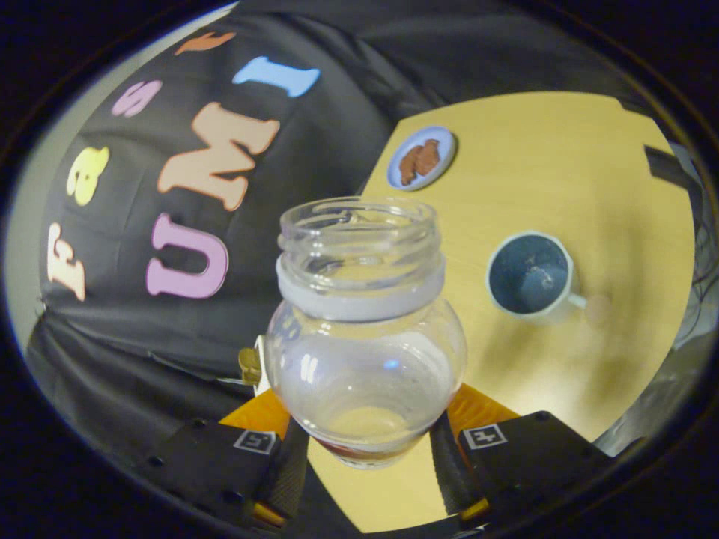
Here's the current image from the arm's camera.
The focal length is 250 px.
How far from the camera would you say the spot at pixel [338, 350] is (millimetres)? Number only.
73

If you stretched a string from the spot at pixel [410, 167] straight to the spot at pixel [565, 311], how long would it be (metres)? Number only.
0.492

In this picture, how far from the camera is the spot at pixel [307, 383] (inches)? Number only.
2.8

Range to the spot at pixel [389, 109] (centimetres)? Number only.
71.2

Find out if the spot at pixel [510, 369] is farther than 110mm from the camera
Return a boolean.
true

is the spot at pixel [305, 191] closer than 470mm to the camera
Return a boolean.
false

